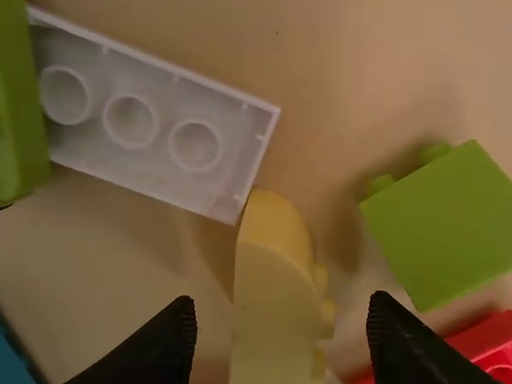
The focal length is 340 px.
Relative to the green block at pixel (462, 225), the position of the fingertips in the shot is lower.
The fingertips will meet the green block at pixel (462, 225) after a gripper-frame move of 4.1 centimetres right, 3.2 centimetres up and 0.5 centimetres back.
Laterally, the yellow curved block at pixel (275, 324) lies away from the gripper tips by 0.2 centimetres left.
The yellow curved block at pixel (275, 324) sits 7.5 centimetres from the camera.
